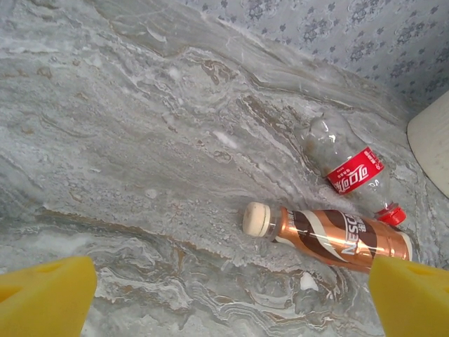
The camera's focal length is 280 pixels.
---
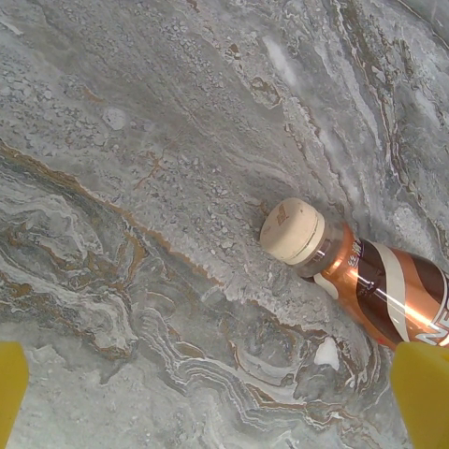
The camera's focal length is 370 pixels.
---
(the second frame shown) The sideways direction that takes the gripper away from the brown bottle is left.
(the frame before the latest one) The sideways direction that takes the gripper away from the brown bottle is left.
